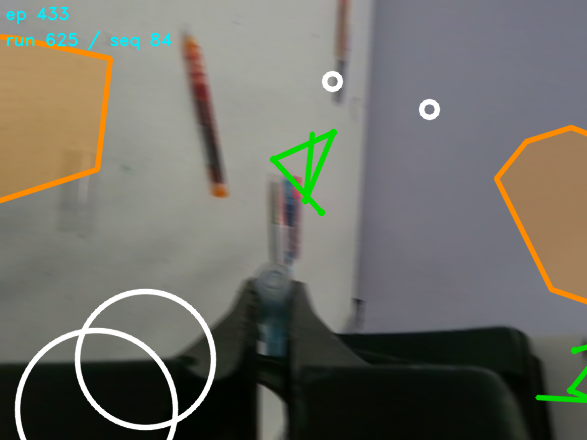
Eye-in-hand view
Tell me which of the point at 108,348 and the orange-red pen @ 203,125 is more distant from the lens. The orange-red pen @ 203,125.
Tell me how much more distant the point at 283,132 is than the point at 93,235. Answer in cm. Approx. 19.4cm.
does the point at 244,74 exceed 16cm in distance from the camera Yes.
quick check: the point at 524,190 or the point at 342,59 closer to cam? The point at 342,59.
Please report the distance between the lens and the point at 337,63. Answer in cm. Approx. 51.1cm.
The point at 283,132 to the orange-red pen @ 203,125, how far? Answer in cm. Approx. 14.0cm.
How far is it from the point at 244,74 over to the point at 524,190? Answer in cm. Approx. 60.1cm.
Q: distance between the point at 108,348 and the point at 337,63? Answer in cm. Approx. 46.0cm.
